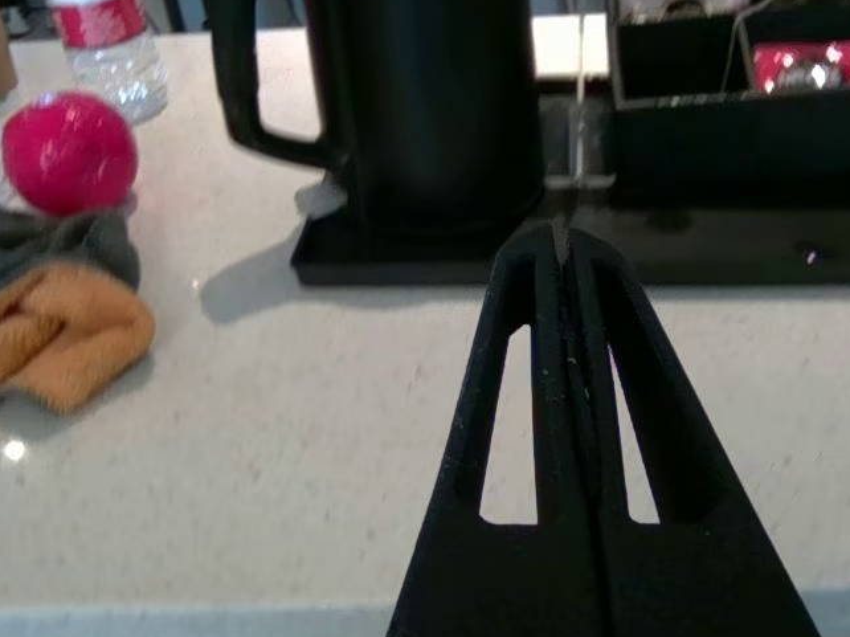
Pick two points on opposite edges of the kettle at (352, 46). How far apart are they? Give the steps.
Physical size ≈ 17.2 cm
Edges: (214, 56), (531, 35)
Apparent size = √((531 − 214)² + (56 − 35)²) = 318 px
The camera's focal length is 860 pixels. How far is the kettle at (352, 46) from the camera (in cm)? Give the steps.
Depth = focal length × physical size ÷ apparent size = 860 × 17.2 ÷ 318 = 46.5 cm
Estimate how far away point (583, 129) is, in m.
0.586
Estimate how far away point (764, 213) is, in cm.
51.2
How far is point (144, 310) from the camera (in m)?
0.431
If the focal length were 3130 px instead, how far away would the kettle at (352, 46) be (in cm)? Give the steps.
Depth = focal length × physical size ÷ apparent size = 3130 × 17.2 ÷ 318 = 169.3 cm
